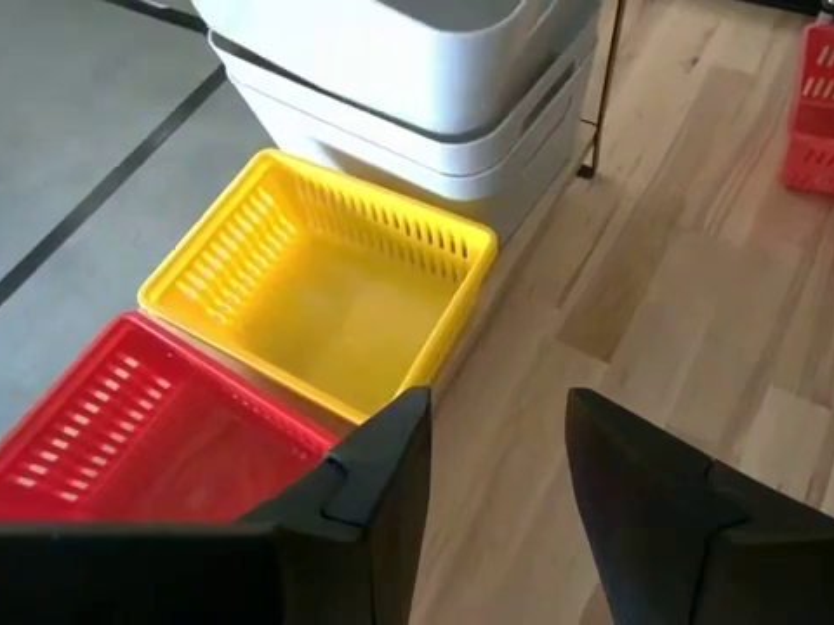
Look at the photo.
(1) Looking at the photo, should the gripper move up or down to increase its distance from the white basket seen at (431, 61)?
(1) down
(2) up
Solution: (1) down
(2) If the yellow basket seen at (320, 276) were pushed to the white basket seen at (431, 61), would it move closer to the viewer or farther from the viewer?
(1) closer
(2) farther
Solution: (1) closer
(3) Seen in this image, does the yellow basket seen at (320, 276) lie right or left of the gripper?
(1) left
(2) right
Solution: (1) left
